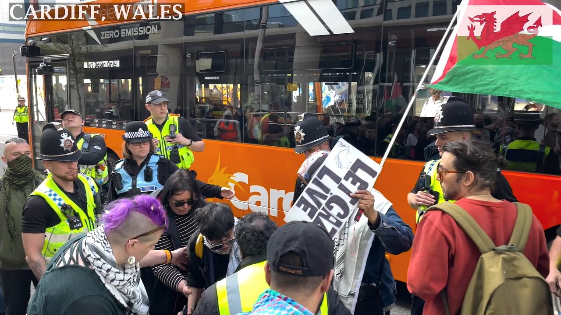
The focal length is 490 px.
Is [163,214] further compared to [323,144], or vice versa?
[323,144]

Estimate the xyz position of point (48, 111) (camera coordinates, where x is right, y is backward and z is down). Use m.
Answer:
(-4.84, -10.19, -0.96)

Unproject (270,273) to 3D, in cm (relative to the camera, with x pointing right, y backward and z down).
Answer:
(-3, -166, 39)

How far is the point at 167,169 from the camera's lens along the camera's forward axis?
175 inches

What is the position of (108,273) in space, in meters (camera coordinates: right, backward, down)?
(-0.70, -1.98, 0.47)

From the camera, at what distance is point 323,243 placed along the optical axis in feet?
5.41

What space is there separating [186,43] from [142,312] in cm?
536

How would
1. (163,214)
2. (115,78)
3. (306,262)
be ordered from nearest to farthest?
(306,262) < (163,214) < (115,78)

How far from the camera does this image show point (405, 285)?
5387mm

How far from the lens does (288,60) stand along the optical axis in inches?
224

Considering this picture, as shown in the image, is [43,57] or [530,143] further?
[43,57]

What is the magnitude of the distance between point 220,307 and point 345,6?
4.00m

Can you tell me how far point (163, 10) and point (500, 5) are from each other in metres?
5.29

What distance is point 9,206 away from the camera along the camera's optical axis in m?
3.68

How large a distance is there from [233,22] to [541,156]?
3998 mm

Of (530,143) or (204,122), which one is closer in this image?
(530,143)

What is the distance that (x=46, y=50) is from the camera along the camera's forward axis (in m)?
9.91

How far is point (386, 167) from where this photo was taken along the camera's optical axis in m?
4.89

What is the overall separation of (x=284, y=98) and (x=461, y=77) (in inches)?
110

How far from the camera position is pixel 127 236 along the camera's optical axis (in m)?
2.12

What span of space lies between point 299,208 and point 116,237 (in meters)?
1.15

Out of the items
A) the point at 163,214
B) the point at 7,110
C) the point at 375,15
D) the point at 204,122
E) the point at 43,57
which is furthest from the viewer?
the point at 7,110

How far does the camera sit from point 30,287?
3.88m
